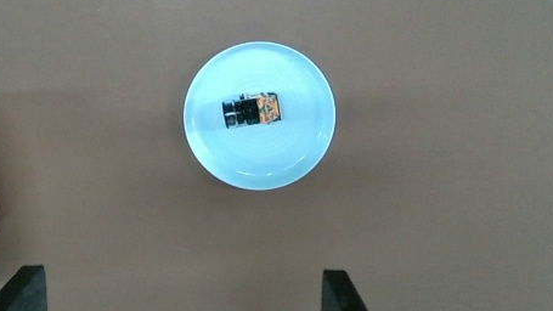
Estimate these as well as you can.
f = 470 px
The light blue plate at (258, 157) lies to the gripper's right.
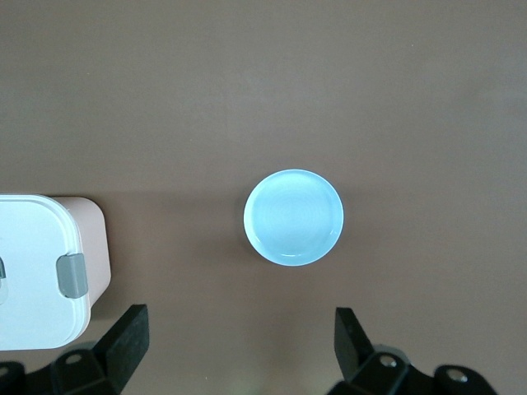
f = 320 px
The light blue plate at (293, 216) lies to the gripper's right.
